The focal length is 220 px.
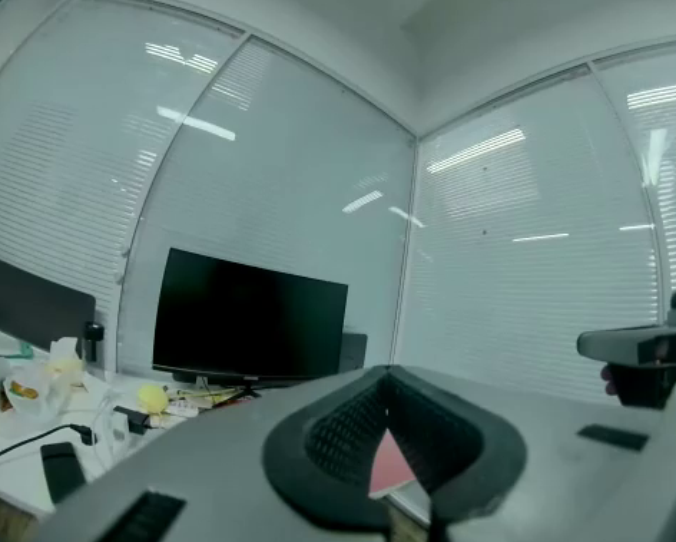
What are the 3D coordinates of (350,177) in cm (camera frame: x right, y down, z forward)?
(5.3, -48.6, 106.4)

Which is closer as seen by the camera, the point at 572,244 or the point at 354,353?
the point at 572,244

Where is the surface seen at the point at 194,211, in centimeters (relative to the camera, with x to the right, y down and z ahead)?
(-54.6, -21.4, 74.9)

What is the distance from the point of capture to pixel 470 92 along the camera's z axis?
3.187 feet

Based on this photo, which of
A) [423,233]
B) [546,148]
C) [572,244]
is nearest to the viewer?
[572,244]

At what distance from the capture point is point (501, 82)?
77.4cm

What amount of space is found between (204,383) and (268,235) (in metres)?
0.61

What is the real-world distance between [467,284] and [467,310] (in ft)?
0.38

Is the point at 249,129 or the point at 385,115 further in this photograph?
the point at 385,115

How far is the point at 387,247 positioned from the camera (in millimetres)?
1163

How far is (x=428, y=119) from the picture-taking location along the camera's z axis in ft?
4.13

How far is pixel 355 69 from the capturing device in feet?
3.54

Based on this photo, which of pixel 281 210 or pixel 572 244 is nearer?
pixel 572 244

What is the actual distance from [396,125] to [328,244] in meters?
0.97

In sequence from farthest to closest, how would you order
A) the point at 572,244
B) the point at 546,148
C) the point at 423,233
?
1. the point at 423,233
2. the point at 546,148
3. the point at 572,244

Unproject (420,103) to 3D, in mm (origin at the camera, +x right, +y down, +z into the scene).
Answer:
(605, -1338, 1363)

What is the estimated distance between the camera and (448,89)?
3.712 ft

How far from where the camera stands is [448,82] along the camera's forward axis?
1.14 meters

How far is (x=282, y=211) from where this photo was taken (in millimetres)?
907

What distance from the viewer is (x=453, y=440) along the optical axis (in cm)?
5.6

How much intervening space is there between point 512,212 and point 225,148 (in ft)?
4.03

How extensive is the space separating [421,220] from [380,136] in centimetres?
57.8

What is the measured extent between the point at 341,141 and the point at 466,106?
31.88 inches
